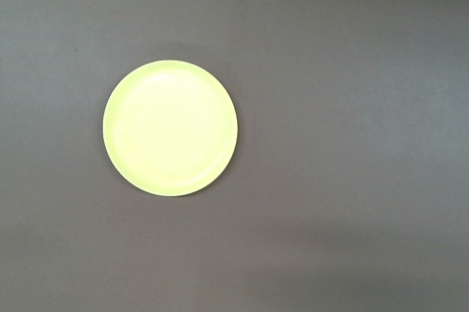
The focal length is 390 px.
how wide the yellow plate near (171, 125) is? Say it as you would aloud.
eighteen centimetres
